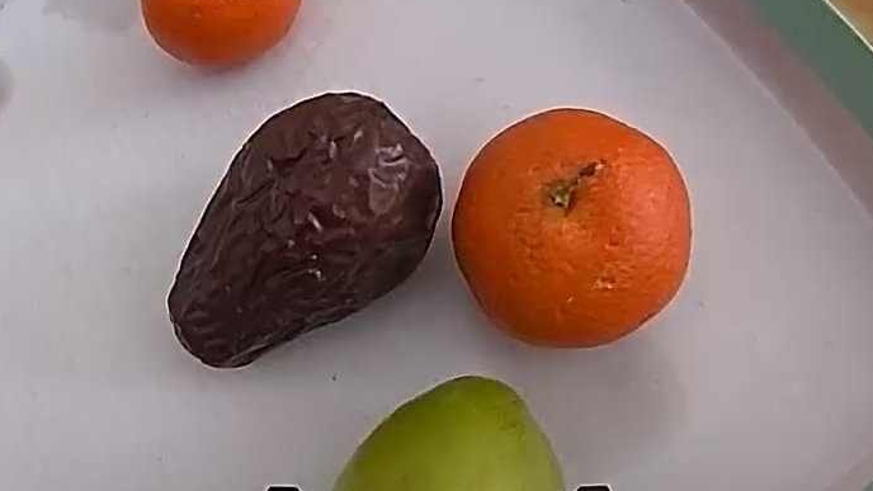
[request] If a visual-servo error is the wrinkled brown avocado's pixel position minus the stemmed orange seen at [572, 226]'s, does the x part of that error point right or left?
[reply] Left.
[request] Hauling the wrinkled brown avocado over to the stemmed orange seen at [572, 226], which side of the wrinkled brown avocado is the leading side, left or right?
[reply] Right.
